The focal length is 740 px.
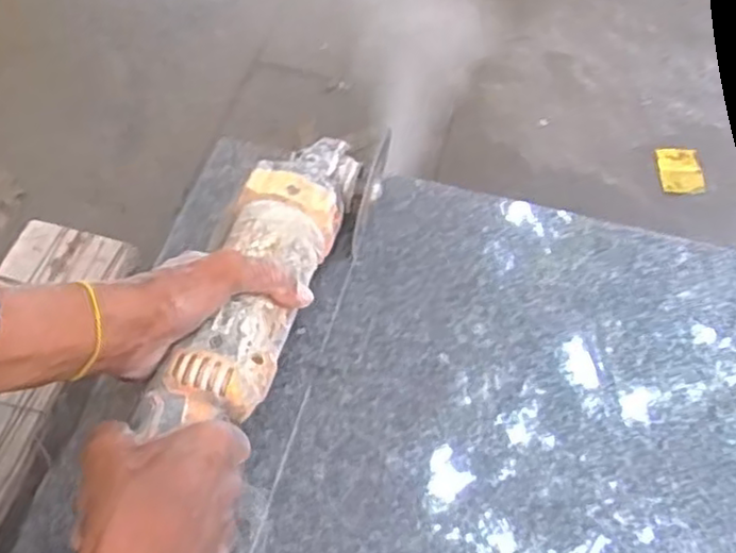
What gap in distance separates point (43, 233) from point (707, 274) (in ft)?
1.762

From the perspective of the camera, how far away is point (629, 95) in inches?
34.86

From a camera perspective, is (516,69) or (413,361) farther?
(516,69)

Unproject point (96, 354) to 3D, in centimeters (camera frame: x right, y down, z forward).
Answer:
(-14.8, 4.3, 40.0)

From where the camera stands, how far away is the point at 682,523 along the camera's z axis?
1.548 feet

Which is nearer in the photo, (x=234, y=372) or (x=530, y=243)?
(x=234, y=372)

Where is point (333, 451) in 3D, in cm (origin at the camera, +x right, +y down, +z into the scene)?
(-2.4, 11.9, 50.1)

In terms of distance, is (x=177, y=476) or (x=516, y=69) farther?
(x=516, y=69)

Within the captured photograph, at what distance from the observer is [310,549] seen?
46.8 centimetres

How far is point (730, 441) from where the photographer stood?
1.641 feet

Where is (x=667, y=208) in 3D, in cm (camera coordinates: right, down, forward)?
(32.6, -7.4, 80.1)

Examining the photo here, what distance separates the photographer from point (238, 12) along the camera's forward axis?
38.18 inches

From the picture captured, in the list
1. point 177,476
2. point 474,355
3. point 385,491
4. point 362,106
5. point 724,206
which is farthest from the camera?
point 362,106

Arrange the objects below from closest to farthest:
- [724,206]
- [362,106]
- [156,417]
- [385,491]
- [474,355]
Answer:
1. [156,417]
2. [385,491]
3. [474,355]
4. [724,206]
5. [362,106]

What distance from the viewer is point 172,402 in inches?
16.86

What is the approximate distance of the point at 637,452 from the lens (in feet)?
1.634

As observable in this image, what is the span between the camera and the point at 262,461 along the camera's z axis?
498mm

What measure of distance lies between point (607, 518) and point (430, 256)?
229 millimetres

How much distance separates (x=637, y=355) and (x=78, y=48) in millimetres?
750

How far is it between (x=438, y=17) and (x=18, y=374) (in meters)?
0.742

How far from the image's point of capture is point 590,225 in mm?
590

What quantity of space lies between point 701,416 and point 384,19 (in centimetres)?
64.9

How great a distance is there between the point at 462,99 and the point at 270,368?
523mm
